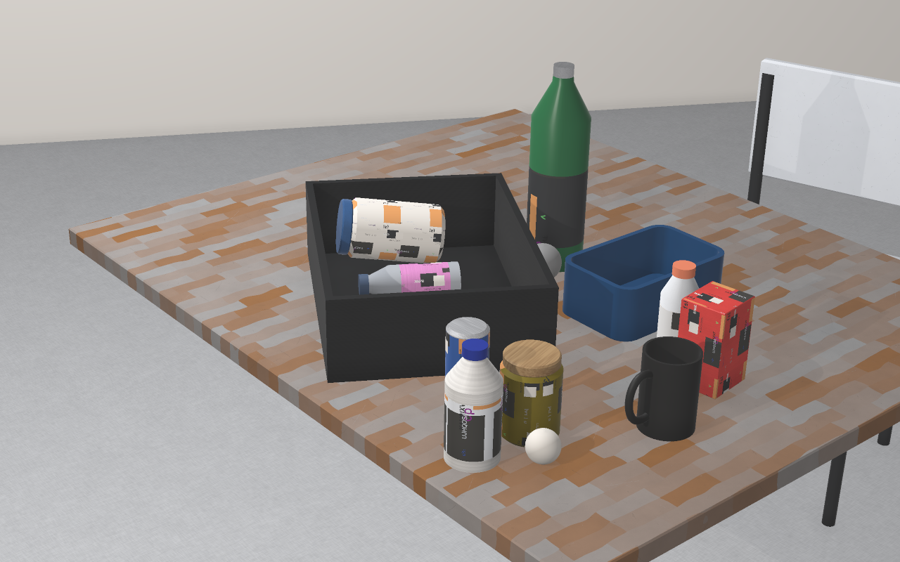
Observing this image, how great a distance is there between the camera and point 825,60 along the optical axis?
18.014 ft

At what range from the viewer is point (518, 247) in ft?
6.641

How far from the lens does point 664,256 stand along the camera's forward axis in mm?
2124

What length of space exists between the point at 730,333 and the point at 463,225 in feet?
1.806

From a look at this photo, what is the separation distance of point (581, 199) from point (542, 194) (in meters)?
0.061

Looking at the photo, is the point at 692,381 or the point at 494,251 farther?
the point at 494,251

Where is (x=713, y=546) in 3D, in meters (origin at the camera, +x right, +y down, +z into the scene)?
(0.543, 0.548, 2.930)

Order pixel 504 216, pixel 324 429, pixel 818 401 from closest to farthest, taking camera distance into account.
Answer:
pixel 818 401 → pixel 504 216 → pixel 324 429

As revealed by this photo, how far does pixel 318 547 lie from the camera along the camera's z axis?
2.905 metres

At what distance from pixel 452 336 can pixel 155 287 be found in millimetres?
589

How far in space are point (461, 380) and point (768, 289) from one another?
0.677 m

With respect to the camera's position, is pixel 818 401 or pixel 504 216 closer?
pixel 818 401

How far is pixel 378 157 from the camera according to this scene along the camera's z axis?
256.2cm

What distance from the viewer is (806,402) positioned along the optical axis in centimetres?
181.1

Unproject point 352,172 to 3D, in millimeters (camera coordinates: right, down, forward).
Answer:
(-171, -191, 2496)

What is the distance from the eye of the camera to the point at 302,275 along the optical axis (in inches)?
83.53

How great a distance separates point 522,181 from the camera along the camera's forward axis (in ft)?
8.104

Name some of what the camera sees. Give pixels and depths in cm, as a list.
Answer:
- ball (543, 446): 164.8 cm
- jar (390, 230): 200.5 cm
